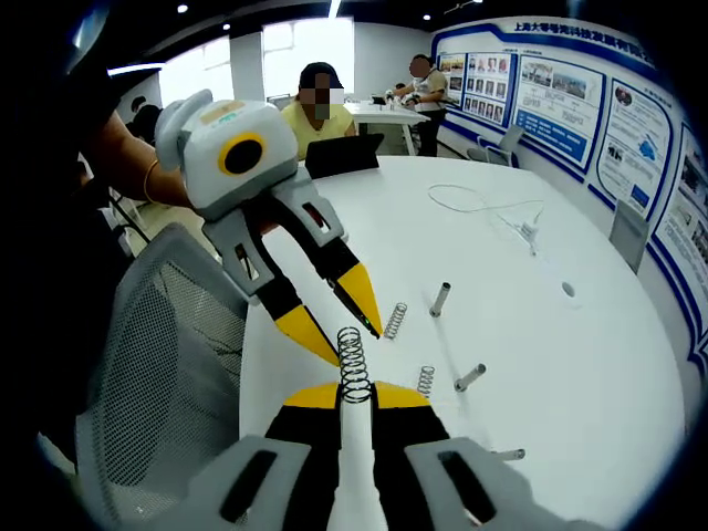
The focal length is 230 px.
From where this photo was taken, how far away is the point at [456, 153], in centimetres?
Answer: Maybe 337.0 centimetres.
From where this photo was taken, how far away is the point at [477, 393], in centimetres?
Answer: I'd say 22.8 centimetres.
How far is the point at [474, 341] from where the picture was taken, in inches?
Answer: Maybe 11.0 inches.
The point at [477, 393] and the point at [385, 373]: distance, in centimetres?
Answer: 11.8 centimetres or so.
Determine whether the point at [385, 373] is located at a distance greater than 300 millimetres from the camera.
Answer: No
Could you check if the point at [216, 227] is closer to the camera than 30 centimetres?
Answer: Yes
